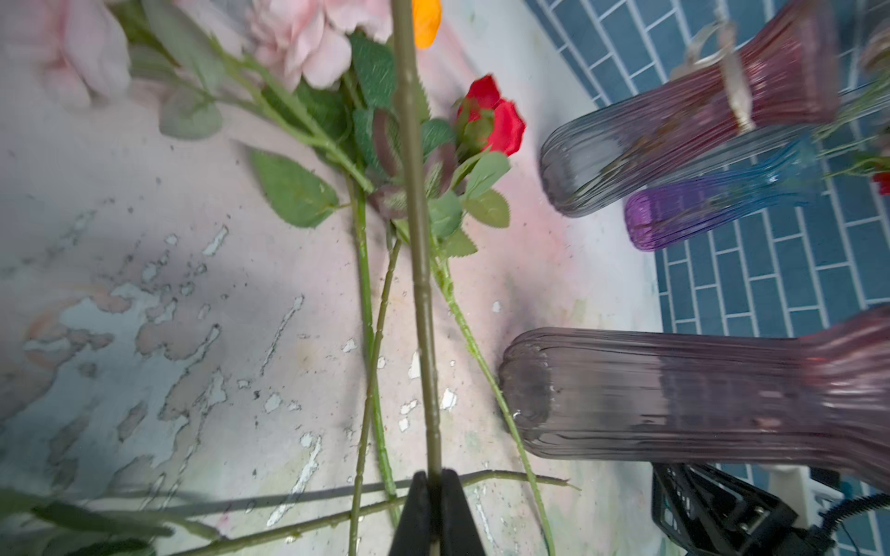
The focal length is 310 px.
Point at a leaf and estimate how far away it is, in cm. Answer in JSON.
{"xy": [304, 201], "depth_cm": 17.8}
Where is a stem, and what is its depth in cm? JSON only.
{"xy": [443, 274], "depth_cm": 22.2}
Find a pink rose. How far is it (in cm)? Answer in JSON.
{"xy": [66, 35], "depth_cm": 10.2}
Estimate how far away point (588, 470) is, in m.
0.35
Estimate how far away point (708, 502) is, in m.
0.29
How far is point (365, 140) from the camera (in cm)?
17.1
